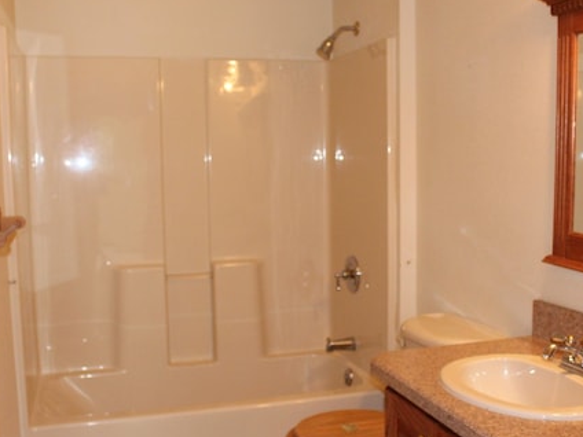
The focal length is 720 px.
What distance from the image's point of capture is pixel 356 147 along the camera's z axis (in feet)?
11.1

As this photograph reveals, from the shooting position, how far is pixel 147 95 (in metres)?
3.61

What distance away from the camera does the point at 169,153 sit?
3656mm

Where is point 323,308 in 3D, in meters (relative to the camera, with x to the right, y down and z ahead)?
(0.18, 0.49, 3.91)

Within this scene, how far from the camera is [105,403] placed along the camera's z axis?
3.52m

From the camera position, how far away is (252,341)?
3.78 m

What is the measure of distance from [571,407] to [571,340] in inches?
8.6

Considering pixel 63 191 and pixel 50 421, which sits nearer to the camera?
pixel 50 421

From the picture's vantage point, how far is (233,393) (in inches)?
145

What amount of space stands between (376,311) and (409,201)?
1.87ft

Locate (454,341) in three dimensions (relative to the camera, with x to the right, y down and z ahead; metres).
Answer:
(0.51, 0.39, 2.26)

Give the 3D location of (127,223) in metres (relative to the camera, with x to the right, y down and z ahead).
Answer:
(-0.81, 0.02, 3.63)

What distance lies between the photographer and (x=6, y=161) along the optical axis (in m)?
2.89

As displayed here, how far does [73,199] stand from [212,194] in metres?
0.67

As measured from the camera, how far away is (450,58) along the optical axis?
102 inches

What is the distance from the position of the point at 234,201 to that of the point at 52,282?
97 centimetres

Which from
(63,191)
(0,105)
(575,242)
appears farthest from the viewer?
(63,191)

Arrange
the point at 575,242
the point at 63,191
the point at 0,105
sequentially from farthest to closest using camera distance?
the point at 63,191 → the point at 0,105 → the point at 575,242

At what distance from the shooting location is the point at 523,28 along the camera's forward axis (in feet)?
7.10

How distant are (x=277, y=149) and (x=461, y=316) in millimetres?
1594

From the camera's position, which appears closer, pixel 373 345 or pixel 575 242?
pixel 575 242

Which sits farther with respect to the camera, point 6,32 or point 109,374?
point 109,374

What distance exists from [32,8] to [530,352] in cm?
275
